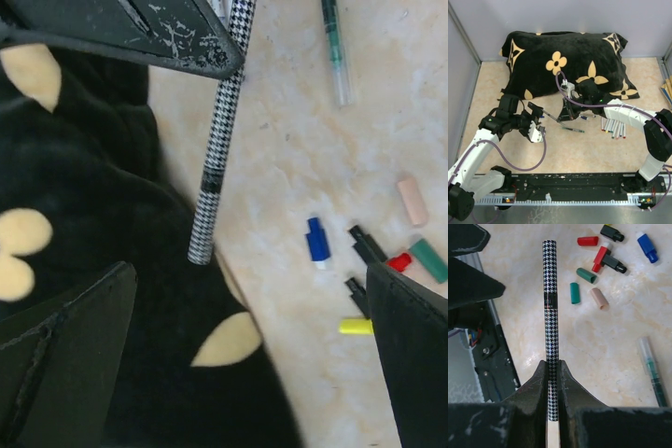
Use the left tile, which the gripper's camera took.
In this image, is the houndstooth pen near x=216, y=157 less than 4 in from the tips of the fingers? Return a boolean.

true

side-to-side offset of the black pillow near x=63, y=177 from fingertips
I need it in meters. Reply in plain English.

Centering the tool tip on the black pillow near x=63, y=177 calls for a sideways translation of 0.165 m to the left.

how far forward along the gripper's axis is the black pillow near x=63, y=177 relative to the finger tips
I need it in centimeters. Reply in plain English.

Along the gripper's pointing direction, the black pillow near x=63, y=177 lies ahead of the fingertips by 17.8 cm.

